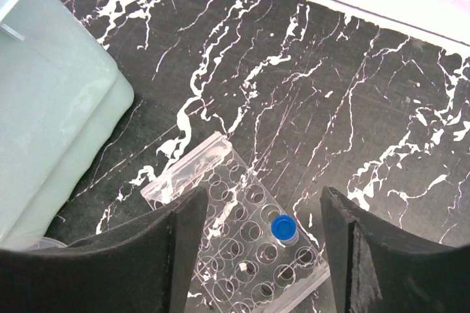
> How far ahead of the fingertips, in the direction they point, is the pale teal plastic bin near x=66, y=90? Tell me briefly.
Something like 3.1 inches.
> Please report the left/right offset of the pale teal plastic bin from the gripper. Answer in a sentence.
That's 5.4 inches to the left.
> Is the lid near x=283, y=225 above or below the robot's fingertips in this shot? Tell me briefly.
In the shot, the lid near x=283, y=225 is below the robot's fingertips.
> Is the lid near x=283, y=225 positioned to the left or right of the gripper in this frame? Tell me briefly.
right
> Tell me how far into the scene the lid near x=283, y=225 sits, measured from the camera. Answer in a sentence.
The lid near x=283, y=225 sits about 5.8 inches away.
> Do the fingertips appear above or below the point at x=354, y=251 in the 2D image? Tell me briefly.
The fingertips appear above the point at x=354, y=251 in the 2D image.
